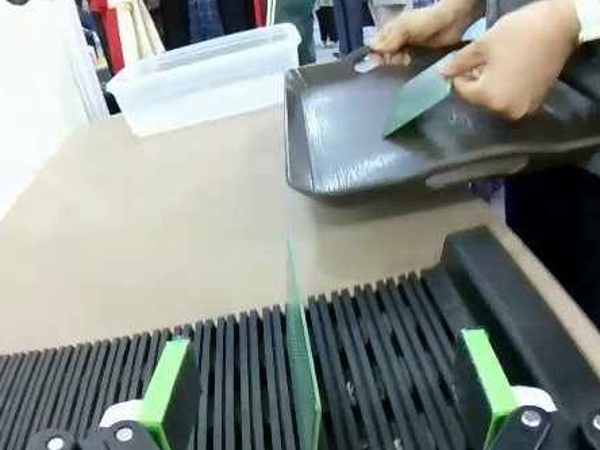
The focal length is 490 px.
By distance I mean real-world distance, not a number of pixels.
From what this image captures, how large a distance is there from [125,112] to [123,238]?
34.4 cm

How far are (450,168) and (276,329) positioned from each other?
0.171 m

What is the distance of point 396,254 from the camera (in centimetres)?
36.8

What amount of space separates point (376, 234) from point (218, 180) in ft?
0.766

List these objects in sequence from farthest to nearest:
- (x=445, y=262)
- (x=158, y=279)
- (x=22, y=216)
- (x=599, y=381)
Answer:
(x=22, y=216) → (x=158, y=279) → (x=445, y=262) → (x=599, y=381)

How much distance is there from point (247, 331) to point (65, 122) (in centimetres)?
188.4

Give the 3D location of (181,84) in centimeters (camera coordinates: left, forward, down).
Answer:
(18.5, 72.0, -21.6)

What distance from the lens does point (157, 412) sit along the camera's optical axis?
0.115 m

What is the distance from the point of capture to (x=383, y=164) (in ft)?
1.328

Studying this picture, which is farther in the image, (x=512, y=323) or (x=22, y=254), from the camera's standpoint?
(x=22, y=254)

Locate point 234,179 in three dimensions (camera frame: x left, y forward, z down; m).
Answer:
(0.076, 0.556, -0.052)

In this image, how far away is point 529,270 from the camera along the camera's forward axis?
0.323 meters

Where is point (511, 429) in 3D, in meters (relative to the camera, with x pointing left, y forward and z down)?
(-0.049, 0.100, 0.048)

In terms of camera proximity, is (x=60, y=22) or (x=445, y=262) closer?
(x=445, y=262)

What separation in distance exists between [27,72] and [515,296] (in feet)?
6.658

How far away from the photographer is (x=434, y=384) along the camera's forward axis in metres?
0.247

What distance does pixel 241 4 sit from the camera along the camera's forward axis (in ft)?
5.782

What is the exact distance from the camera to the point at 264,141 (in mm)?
639

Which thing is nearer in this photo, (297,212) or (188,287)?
(188,287)

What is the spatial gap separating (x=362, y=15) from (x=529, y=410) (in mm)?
3849

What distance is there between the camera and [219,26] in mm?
1790

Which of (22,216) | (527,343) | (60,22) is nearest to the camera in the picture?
(527,343)

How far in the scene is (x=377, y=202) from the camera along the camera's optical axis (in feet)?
1.457
